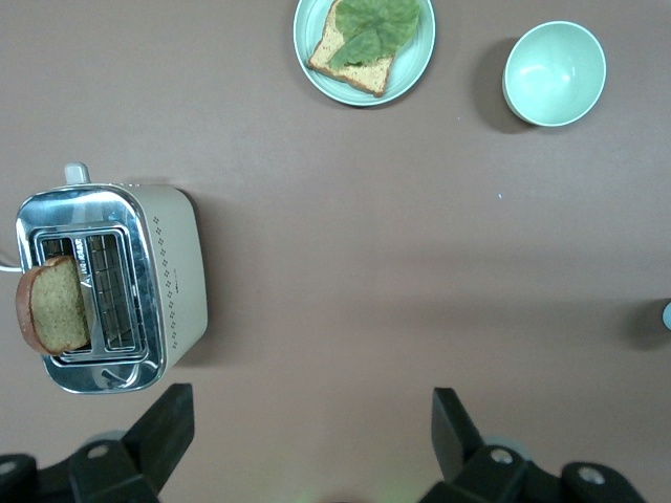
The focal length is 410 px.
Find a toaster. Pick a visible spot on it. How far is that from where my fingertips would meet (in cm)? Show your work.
Where the fingertips would meet: at (313, 409), depth ≈ 16.4 cm
Toaster: at (129, 235), depth ≈ 45.6 cm
Ahead = object depth - fingertip depth = 45.6 - 16.4 = 29.2 cm
Right of the fingertips ≈ -22.6 cm
Down from the fingertips ≈ -8.6 cm
Total distance = √(ahead² + right² + down²) = √(29.2² + (-22.6)² + (-8.6)²) = 37.9 cm
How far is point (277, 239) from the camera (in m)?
0.632
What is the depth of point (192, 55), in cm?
59.1
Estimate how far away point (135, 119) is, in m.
0.606
